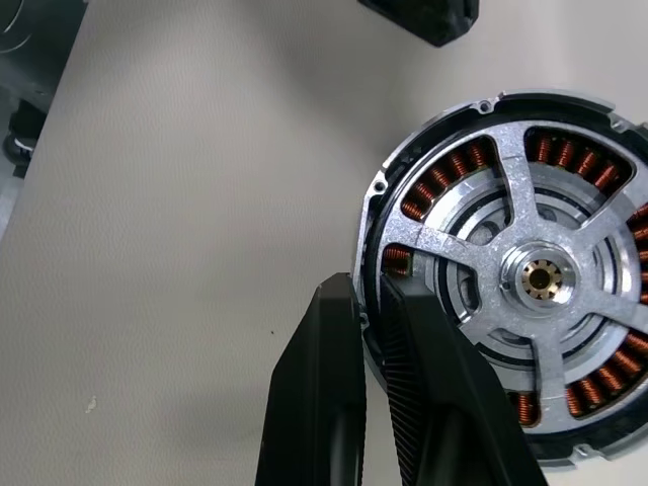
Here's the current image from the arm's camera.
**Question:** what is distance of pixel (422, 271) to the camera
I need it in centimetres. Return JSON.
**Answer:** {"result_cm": 9.7}

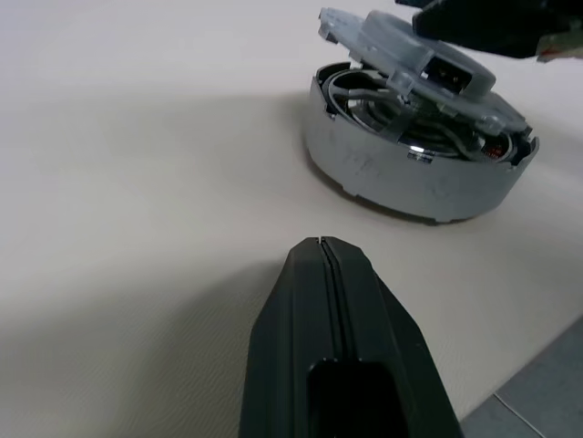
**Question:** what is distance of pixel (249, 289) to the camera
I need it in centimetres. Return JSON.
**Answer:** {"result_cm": 10.4}

